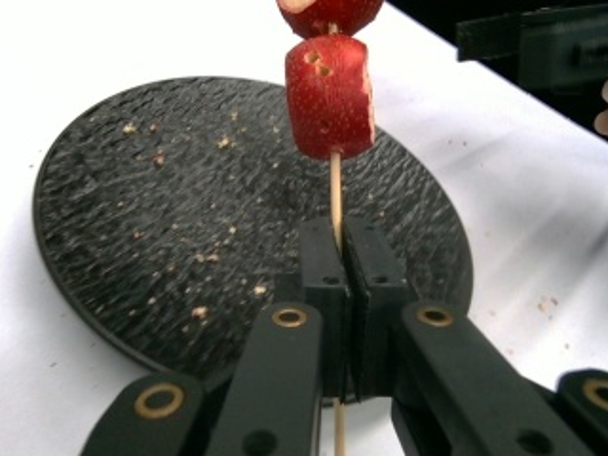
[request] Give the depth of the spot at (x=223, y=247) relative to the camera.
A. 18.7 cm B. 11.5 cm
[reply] A. 18.7 cm
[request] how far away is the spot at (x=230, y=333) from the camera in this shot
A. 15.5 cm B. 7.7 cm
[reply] A. 15.5 cm
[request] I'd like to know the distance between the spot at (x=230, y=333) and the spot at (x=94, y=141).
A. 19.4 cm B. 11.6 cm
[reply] B. 11.6 cm
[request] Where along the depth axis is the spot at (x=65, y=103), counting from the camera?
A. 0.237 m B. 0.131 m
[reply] A. 0.237 m
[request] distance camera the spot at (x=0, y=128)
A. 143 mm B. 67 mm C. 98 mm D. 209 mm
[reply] D. 209 mm
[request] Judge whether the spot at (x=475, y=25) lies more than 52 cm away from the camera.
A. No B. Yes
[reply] A. No
